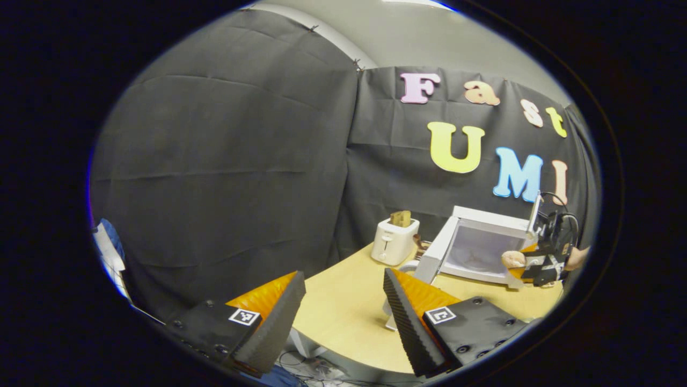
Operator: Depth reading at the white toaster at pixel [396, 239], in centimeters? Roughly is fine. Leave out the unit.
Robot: 60
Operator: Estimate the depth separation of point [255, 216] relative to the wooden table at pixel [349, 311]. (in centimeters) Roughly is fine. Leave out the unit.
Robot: 30
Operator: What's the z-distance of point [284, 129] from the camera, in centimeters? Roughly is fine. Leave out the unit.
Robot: 69
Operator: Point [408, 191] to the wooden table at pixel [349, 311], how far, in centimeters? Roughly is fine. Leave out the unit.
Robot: 80
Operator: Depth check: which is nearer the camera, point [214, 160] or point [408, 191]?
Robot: point [214, 160]
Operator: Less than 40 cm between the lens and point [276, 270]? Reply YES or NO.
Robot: NO.
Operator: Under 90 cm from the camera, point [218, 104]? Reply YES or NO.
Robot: YES.
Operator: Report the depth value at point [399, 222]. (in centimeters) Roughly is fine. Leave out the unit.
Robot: 68
